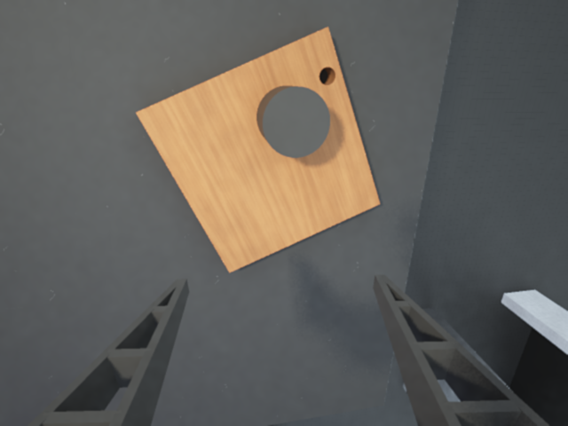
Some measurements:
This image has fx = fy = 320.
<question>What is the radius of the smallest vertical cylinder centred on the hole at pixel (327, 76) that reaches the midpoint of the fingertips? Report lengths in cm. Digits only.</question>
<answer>11.5</answer>
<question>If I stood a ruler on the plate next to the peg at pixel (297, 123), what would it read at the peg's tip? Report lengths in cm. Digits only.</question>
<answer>4.0</answer>
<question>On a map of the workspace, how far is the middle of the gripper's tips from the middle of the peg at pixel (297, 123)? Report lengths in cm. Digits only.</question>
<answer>7.1</answer>
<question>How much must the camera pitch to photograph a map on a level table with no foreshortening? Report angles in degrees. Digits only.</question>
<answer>25</answer>
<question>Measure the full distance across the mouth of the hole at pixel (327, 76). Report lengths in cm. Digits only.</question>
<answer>1.4</answer>
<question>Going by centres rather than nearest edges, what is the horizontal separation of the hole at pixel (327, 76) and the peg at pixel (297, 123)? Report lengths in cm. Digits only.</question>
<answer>4.6</answer>
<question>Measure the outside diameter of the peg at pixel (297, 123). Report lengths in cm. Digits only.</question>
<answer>4.9</answer>
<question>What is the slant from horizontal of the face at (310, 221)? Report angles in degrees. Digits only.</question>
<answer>0</answer>
